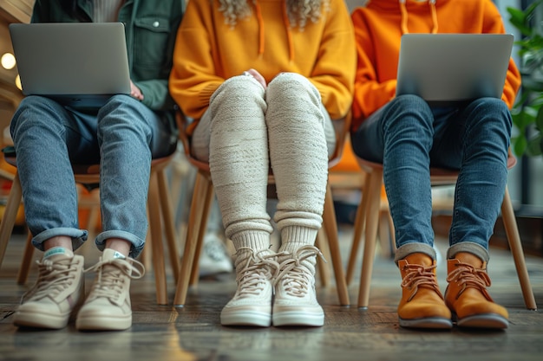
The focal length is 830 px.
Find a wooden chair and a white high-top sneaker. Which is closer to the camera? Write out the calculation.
Wooden chair: pixel (206, 202), depth ≈ 239.1 cm
White high-top sneaker: pixel (110, 293), depth ≈ 180.3 cm
Depths: 180.3 < 239.1
Answer: white high-top sneaker
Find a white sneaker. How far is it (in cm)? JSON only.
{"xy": [297, 291], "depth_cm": 187.8}
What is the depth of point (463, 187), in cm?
199.4
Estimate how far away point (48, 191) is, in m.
1.901
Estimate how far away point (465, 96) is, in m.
2.115
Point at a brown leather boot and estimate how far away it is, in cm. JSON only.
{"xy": [421, 294], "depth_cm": 184.9}
